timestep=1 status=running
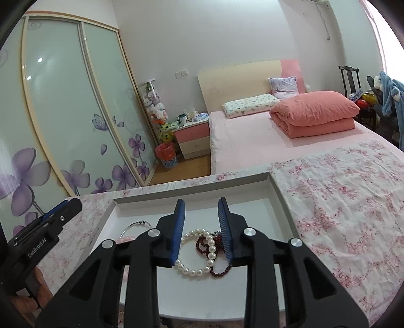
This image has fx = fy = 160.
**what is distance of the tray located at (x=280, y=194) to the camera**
19.6 cm

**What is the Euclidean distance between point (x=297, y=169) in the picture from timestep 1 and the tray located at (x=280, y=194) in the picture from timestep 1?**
11.3 cm

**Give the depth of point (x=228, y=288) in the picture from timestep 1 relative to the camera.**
13.4 cm

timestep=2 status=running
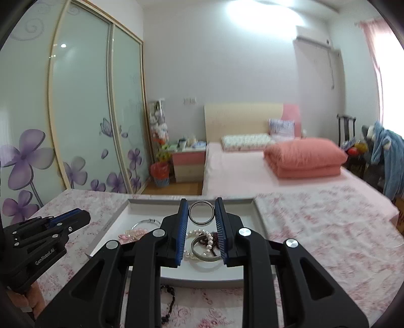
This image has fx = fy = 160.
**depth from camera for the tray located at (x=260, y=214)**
28.7 cm

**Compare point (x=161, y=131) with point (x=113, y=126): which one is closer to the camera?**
point (x=113, y=126)

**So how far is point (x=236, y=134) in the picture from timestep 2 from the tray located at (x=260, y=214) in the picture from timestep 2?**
196.7 cm

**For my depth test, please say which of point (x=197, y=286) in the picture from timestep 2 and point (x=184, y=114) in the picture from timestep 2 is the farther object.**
point (x=184, y=114) in the picture from timestep 2

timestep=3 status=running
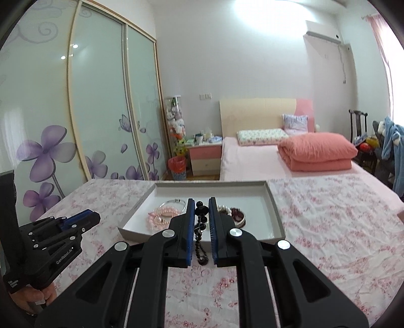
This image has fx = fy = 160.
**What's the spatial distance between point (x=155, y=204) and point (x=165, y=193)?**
5.0 cm

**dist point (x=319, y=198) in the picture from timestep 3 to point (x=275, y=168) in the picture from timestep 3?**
93.0 cm

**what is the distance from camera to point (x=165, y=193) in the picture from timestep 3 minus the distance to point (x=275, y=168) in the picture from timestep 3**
-74.9 cm

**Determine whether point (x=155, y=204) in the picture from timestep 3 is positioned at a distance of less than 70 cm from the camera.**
yes

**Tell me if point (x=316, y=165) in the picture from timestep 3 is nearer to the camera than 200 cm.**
yes

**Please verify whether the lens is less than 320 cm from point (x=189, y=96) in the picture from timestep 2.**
yes

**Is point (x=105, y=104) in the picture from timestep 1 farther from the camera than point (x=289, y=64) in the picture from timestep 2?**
no

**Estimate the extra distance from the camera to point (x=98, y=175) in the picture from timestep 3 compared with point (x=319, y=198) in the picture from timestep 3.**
75.5 cm

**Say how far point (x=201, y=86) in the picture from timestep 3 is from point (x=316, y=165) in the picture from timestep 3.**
185.3 cm

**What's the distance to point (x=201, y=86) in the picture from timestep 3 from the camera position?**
211.5 cm

